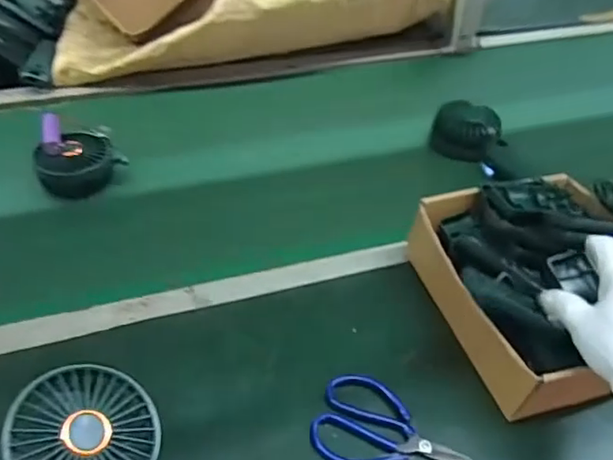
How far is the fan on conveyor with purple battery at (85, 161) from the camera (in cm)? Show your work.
Endpoints: (32, 160), (127, 161)
True size ≈ 11.2 cm
Size in pixels = √((127 − 32)² + (161 − 160)²) = 95 px
Focal length ≈ 570 px
Distance = focal length × true size ÷ size in pixels = 570 × 11.2 ÷ 95 = 67.2 cm
